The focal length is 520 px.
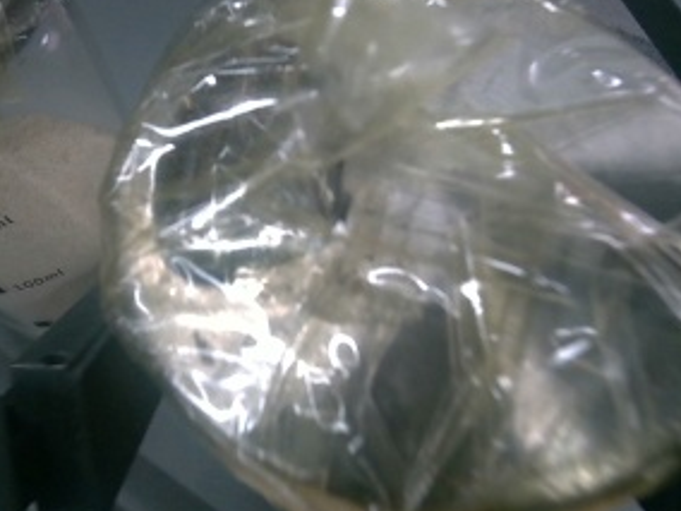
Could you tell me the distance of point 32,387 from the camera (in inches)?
2.64

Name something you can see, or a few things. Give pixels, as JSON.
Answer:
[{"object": "jar", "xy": [428, 257]}]

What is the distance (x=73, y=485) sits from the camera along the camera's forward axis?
2.88 inches

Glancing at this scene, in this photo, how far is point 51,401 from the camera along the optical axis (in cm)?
6.8

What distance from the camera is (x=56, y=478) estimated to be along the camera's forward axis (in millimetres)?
72
